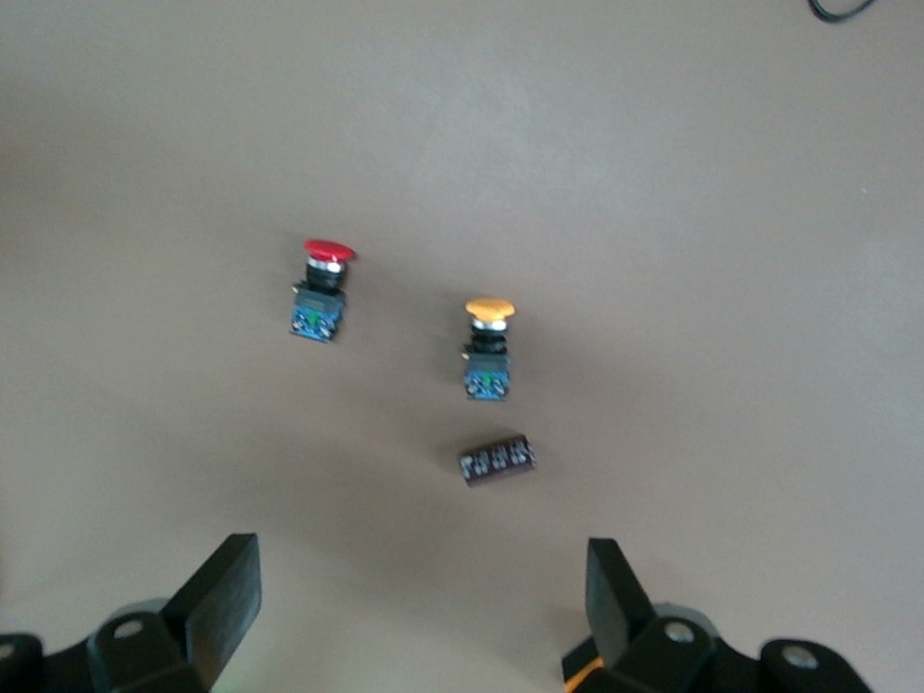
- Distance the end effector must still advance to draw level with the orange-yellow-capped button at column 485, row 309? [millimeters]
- 290 mm
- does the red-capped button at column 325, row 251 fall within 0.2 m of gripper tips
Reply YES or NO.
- NO
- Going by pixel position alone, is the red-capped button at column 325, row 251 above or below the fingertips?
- above
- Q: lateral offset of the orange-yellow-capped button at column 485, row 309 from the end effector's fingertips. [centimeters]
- right: 3.0 cm
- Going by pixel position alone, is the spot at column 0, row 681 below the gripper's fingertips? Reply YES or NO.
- YES
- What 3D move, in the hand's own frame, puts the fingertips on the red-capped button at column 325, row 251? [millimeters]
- left: 96 mm, up: 103 mm and forward: 289 mm
